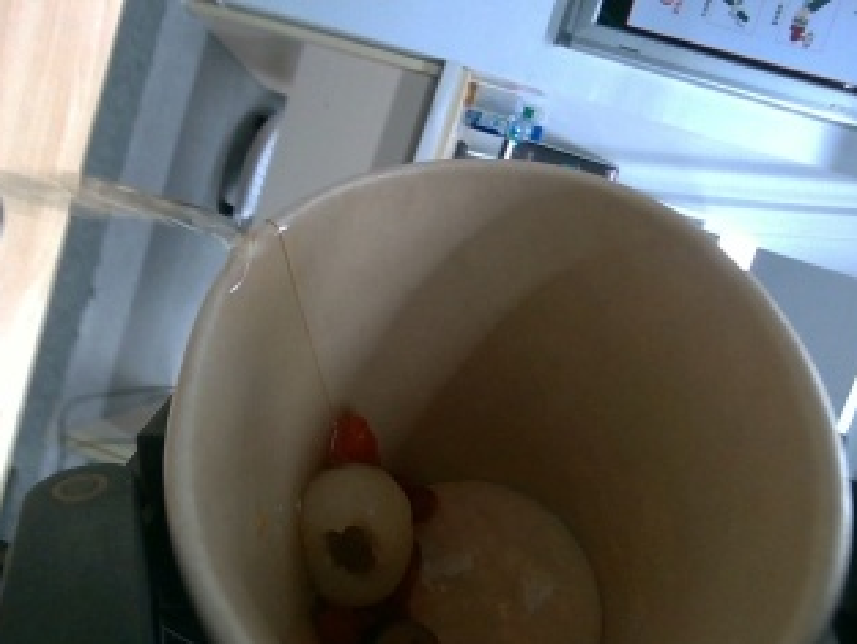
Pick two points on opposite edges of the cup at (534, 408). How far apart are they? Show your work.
Actual span ~ 7.5 cm
Edge pixels: (173, 408), (828, 408)
Span in pixels = 828 - 173 = 655 px
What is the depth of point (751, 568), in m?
0.072
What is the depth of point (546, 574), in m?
0.133
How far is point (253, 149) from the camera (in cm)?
197.2
